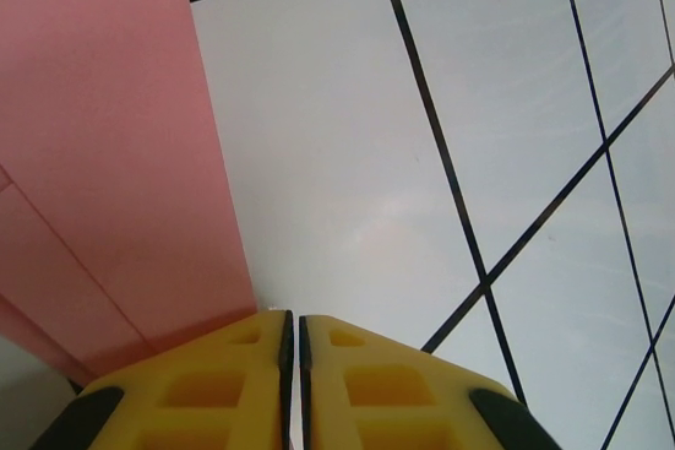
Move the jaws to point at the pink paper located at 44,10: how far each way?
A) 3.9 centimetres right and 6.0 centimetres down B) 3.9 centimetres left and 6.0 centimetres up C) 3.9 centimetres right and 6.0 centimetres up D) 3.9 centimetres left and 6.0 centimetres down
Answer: B) 3.9 centimetres left and 6.0 centimetres up
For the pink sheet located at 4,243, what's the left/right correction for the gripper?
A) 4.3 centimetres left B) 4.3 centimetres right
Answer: A) 4.3 centimetres left
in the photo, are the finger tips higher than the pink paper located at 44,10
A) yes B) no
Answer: B) no
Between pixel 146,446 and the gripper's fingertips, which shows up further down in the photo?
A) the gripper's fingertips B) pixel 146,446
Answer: B) pixel 146,446
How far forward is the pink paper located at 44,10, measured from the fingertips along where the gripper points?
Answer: 0.7 centimetres
